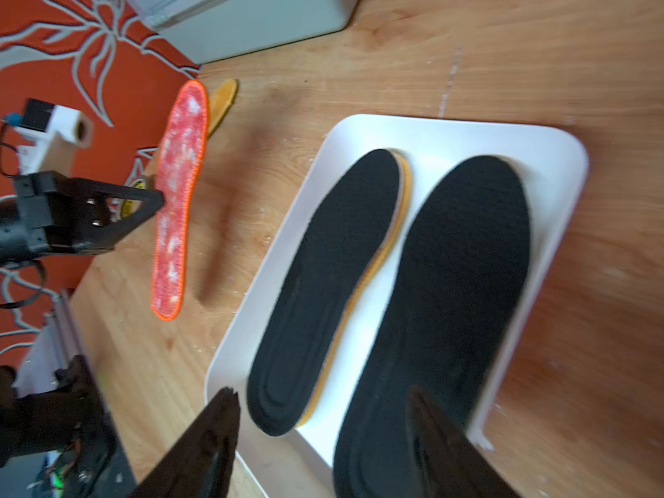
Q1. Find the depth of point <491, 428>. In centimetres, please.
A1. around 17.2 cm

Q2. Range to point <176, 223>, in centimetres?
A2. around 29.0 cm

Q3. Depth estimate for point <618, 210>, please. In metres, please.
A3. around 0.178 m

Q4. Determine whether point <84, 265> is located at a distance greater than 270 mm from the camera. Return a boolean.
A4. true

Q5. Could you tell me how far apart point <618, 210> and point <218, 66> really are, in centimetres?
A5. around 63.3 cm

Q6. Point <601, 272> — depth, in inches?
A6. around 6.8 in

